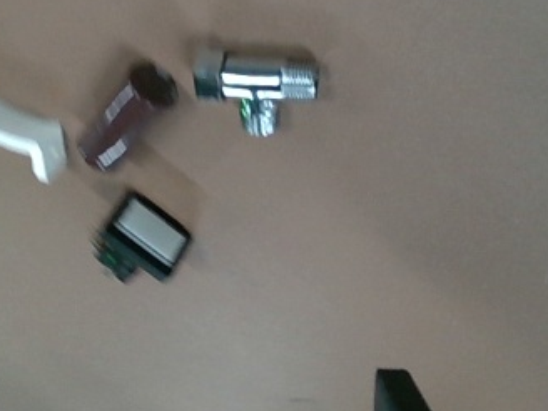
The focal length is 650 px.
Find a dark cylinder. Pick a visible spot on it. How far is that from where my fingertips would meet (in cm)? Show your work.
Where the fingertips would meet: at (183, 404), depth ≈ 16.4 cm
Dark cylinder: at (146, 94), depth ≈ 32.0 cm
Forward = object depth − fingertip depth = 32.0 − 16.4 = 15.6 cm
Right of the fingertips ≈ -2.8 cm
Down from the fingertips ≈ -9.4 cm
Straight-line distance = √(forward² + right² + down²) = √(15.6² + (-2.8)² + (-9.4)²) = 18.4 cm
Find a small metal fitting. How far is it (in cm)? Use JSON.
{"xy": [261, 84], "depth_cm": 30.5}
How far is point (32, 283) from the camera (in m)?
0.480
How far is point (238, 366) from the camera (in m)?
0.466
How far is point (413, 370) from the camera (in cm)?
41.5
